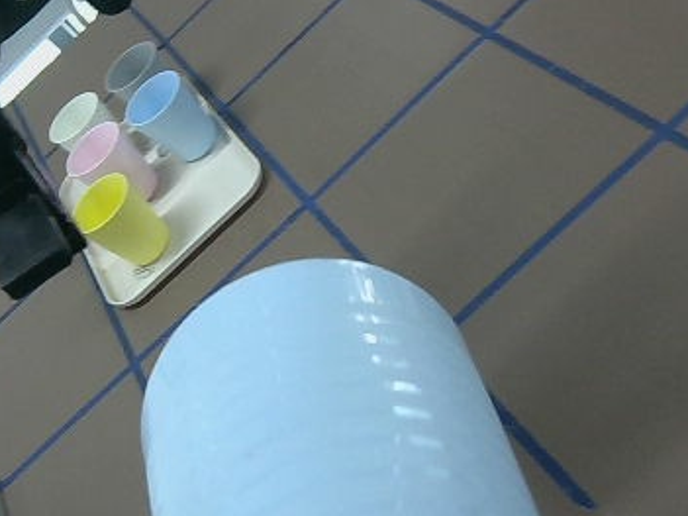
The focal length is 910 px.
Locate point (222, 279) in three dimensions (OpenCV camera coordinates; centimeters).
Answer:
(-12.1, 2.1, 90.3)

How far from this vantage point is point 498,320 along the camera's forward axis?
2.290 ft

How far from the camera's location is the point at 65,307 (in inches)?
40.42

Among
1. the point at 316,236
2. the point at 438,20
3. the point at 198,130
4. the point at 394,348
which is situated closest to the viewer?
the point at 394,348

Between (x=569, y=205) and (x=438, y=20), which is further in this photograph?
(x=438, y=20)

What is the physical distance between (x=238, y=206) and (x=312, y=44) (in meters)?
0.230

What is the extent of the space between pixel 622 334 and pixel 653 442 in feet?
0.273

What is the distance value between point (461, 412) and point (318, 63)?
2.950 feet

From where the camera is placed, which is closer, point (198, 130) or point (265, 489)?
point (265, 489)

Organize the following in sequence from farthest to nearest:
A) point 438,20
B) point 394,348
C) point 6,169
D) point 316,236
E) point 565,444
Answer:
point 438,20 > point 316,236 > point 565,444 > point 6,169 > point 394,348

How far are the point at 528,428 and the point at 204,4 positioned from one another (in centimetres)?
83.5

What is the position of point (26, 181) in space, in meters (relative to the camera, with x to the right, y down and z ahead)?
(-0.108, -0.026, 0.306)

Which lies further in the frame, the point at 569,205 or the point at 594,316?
the point at 569,205

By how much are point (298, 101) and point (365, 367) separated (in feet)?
2.852

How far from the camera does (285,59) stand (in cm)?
106.1

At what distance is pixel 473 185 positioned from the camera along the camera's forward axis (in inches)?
31.11

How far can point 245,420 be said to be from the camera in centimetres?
15.0

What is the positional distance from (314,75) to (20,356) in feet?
1.507

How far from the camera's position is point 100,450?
2.823 ft

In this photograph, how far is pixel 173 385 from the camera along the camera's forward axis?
0.170 metres

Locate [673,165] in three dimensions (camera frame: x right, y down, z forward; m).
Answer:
(0.244, -0.068, 0.691)

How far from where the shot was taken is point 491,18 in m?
0.899

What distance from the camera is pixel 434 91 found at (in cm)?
88.5
